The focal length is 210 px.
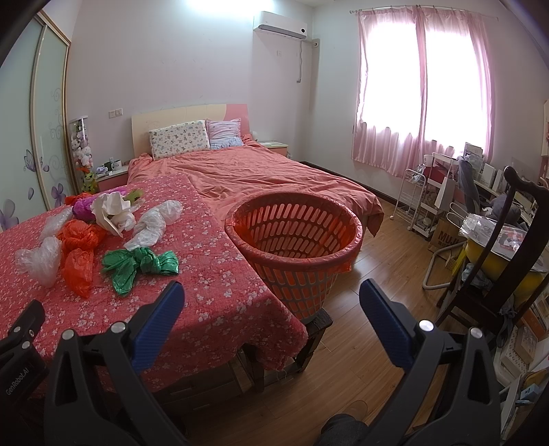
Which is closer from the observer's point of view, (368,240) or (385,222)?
(368,240)

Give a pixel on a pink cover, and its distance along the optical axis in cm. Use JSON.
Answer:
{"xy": [261, 175], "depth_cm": 148.5}

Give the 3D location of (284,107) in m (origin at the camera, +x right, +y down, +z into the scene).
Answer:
(0.169, -1.786, 2.858)

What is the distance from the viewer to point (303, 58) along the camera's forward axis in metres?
2.57

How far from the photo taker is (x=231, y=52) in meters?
2.03

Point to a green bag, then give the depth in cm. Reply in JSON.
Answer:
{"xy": [140, 264], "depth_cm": 24.0}

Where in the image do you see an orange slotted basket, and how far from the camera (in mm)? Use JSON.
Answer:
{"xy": [295, 247], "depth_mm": 604}

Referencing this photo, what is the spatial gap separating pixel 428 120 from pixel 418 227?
3.782 feet

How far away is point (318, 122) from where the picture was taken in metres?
2.99

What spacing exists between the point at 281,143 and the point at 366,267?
7.943 ft

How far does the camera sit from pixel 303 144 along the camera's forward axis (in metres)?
3.36

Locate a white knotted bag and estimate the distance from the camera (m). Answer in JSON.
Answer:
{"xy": [154, 223], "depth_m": 0.314}

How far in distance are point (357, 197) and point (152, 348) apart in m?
1.28

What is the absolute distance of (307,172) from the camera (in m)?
1.59

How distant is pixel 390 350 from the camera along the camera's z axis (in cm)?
6.8

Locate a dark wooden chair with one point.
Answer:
(509, 272)

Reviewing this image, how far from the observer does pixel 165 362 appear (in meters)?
0.19

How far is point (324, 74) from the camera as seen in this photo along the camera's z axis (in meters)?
2.57

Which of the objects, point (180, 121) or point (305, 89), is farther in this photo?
point (305, 89)

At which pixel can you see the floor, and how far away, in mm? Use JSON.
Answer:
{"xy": [384, 261], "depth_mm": 1415}

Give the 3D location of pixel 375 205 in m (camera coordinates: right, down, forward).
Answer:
(0.654, -0.121, 1.239)

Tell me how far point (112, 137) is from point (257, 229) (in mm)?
2434

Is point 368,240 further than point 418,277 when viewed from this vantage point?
Yes
